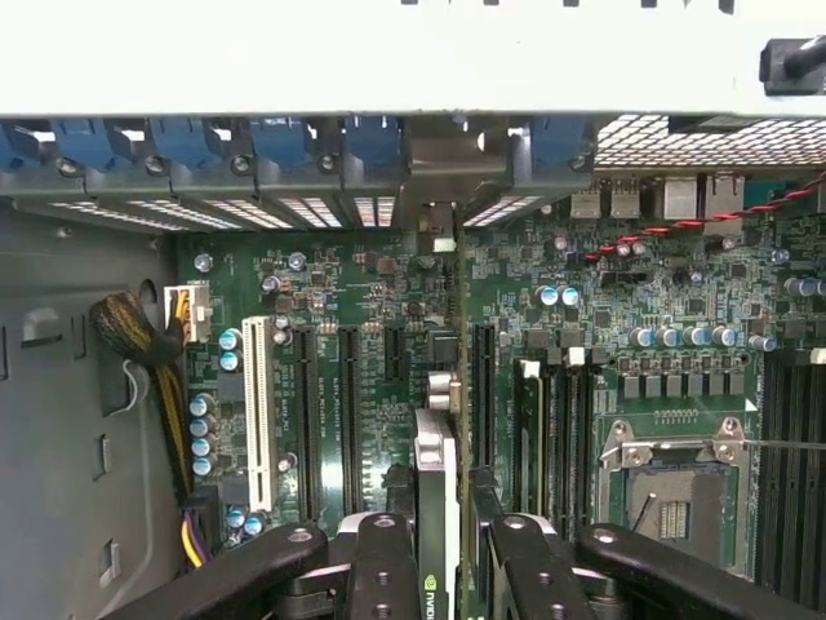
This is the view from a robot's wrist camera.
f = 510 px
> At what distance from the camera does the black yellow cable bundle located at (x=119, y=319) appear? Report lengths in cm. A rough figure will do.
16 centimeters
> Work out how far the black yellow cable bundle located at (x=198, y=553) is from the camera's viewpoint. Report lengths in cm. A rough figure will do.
21 centimeters
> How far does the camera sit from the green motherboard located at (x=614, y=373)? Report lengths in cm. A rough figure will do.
24 centimeters
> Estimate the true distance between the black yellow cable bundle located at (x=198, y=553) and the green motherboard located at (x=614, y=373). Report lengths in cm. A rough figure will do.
20 centimeters
